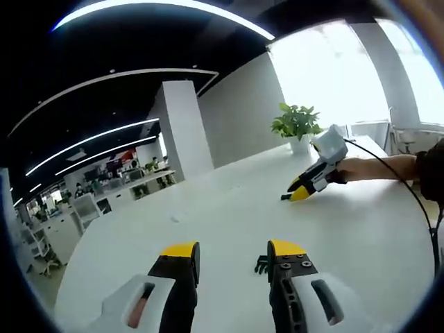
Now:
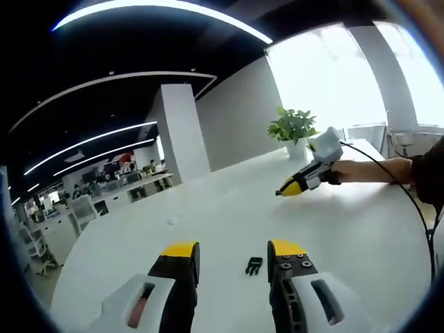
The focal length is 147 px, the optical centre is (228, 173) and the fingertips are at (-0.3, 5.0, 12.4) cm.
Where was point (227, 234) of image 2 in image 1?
[232, 232]
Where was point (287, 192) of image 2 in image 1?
[295, 196]
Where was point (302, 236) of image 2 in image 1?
[308, 236]
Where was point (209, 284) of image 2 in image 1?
[210, 283]
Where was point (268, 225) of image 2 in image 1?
[272, 223]
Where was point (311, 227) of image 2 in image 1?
[317, 227]
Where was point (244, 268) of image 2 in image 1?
[253, 267]
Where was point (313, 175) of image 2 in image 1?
[320, 177]
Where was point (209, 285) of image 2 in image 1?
[210, 284]
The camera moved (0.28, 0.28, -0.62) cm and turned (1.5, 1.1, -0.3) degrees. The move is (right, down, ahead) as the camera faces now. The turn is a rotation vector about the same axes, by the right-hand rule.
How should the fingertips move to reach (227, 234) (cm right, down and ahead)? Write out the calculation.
Match in image 1: (232, 232)
Lens distortion: small
Corrected for the turn = (232, 232) rotated by (-1.5, -1.1, 0.3) degrees = (229, 237)
Shift in y = 237 - 234 = 3 px, too small to triangulate
Depth: about 26.9 cm
Right of the camera: about -0.2 cm
Down from the camera: about 11.9 cm
Offset = (right, down, depth) - fingertips = (-0.2, 11.9, 26.9) - (-0.3, 5.0, 12.4) = (0.1, 6.9, 14.5) cm
Between the fingers? no
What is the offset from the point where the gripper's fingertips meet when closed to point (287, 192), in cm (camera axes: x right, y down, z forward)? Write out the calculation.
Match in image 1: (295, 196)
Lens distortion: small
Corrected for the turn = (295, 196) rotated by (-1.5, -1.1, 0.3) degrees = (292, 200)
Shift in y = 200 - 192 = 8 px, too small to triangulate
Depth: about 33.0 cm
Right of the camera: about 14.3 cm
Down from the camera: about 4.6 cm
Offset = (right, down, depth) - fingertips = (14.3, 4.6, 33.0) - (-0.3, 5.0, 12.4) = (14.6, -0.4, 20.6) cm
Between the fingers? no
